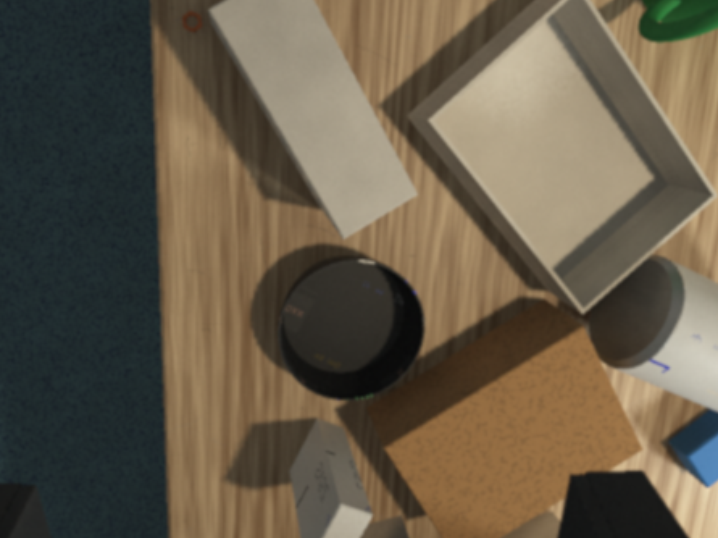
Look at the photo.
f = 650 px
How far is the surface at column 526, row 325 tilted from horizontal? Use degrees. 90°
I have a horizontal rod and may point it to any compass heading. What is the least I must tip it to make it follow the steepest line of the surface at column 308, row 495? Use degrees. 90°
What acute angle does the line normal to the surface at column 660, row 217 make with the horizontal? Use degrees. 0°
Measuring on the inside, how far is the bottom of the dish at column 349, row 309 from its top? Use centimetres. 2.8 cm
